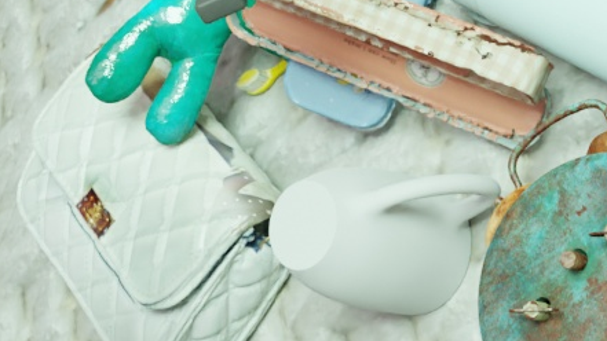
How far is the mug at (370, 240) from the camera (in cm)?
62.1
